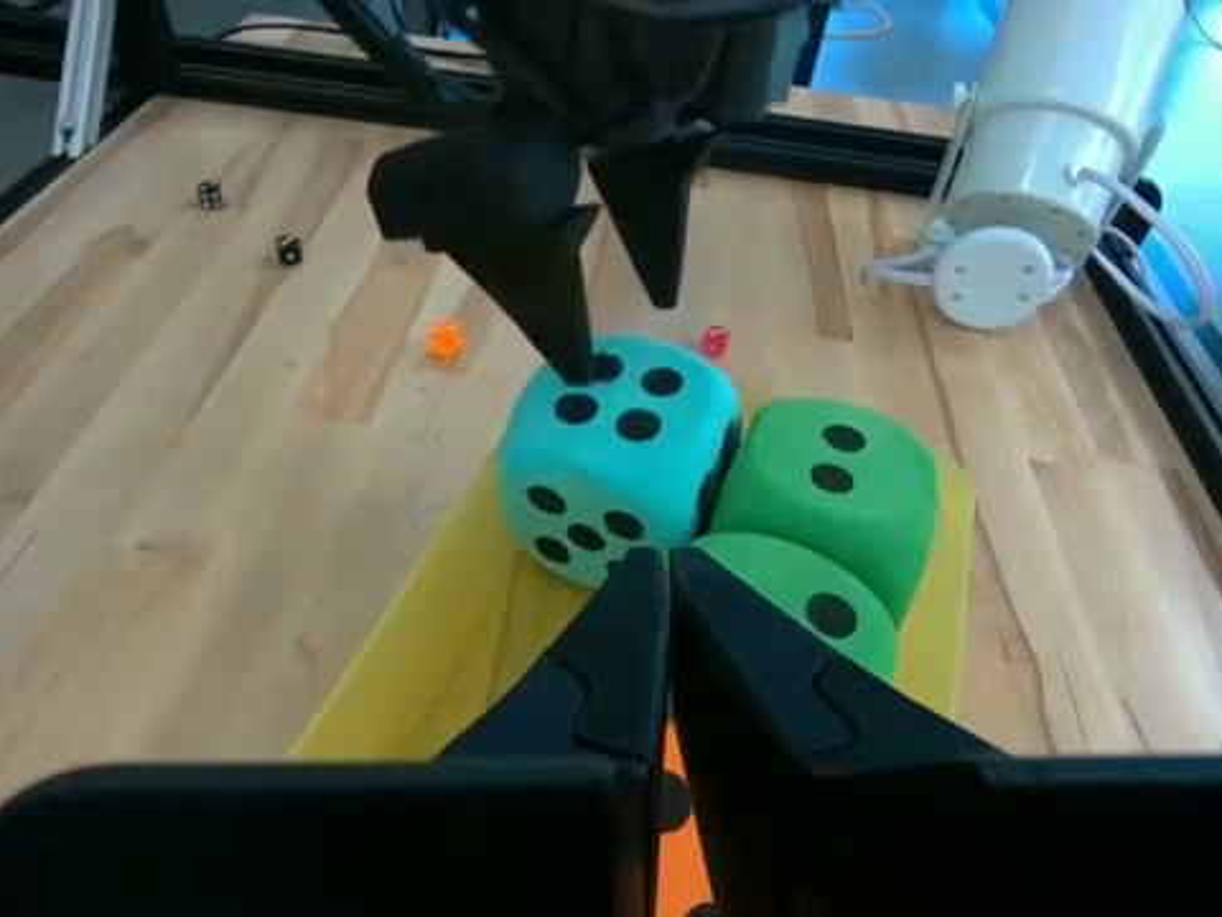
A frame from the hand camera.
How wide is the teal die at <617, 444>, for grasping purposes?
=> roughly 8cm
what is distance of the teal die at <617, 444> to the camera
=> roughly 31cm
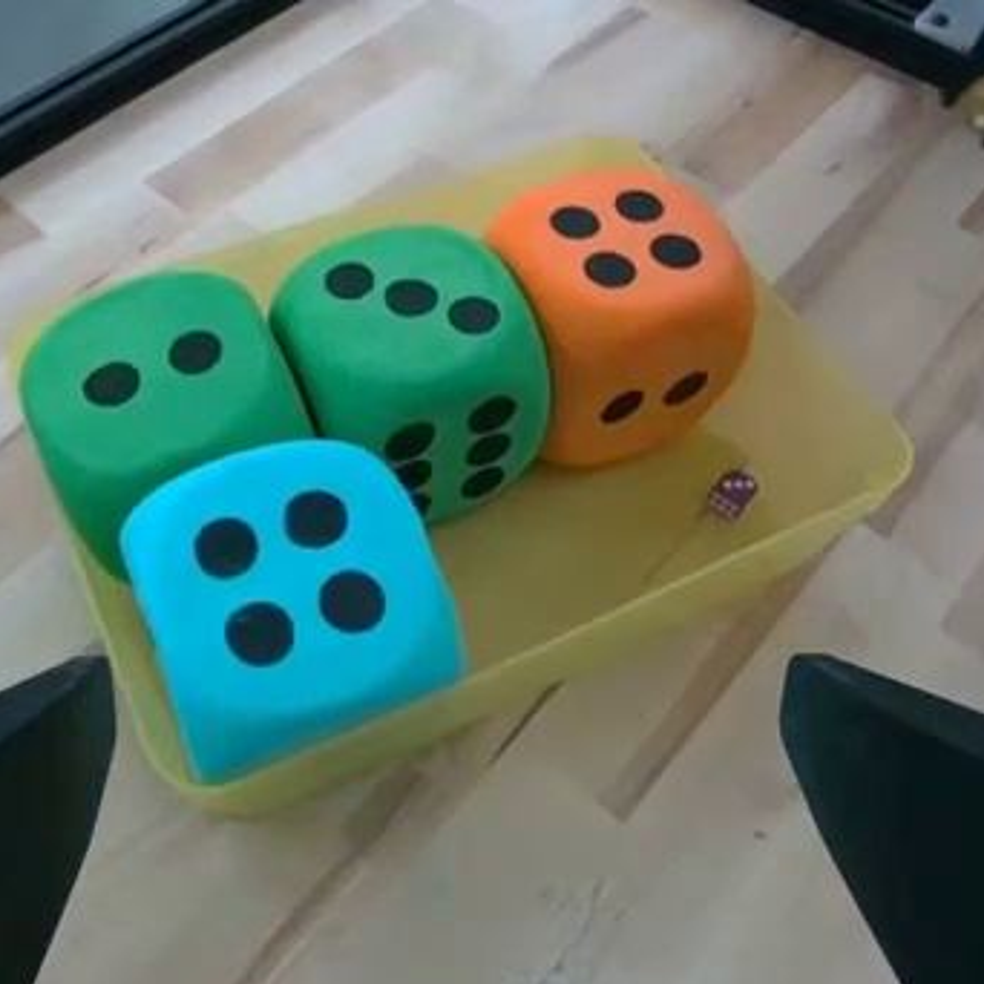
How wide is the orange-red die at <614, 246>, for grasping purposes?
=> roughly 7cm
what is distance of the tiny red die at <738, 487> to the camera
=> roughly 35cm
